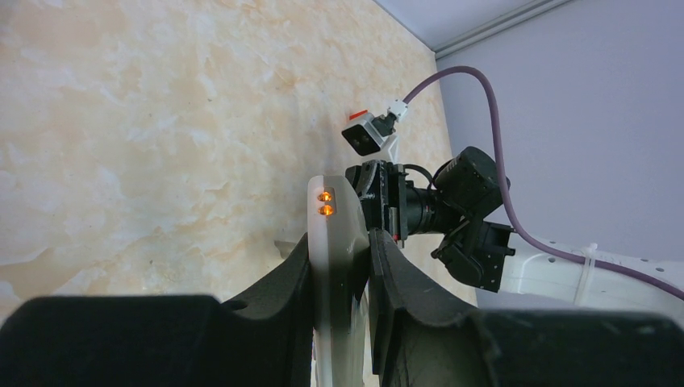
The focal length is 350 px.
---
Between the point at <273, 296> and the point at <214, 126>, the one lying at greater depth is the point at <214, 126>.
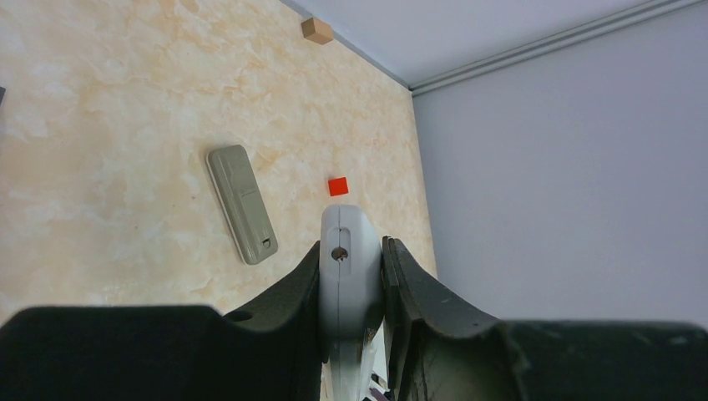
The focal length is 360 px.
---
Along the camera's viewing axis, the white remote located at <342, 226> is 11.9 centimetres out.
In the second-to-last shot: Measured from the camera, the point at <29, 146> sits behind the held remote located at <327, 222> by 11.0 centimetres.
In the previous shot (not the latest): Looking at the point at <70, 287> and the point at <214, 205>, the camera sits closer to the point at <70, 287>.
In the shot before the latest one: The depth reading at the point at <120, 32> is 29.0 centimetres.
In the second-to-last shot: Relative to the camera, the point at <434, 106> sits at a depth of 82.9 centimetres.
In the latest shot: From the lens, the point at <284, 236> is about 46.7 centimetres away.
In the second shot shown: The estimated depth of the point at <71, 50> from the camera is 29.2 centimetres.
